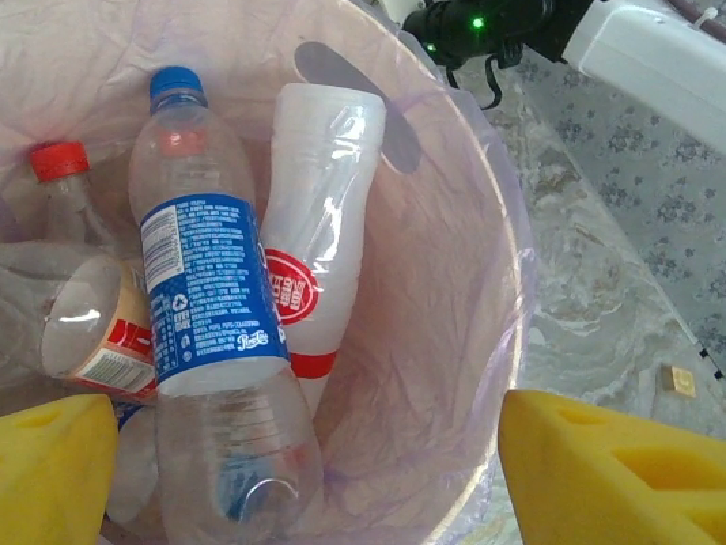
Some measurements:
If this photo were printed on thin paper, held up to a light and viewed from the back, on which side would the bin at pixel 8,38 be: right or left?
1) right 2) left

1) right

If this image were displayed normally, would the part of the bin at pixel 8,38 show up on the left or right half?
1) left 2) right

1) left

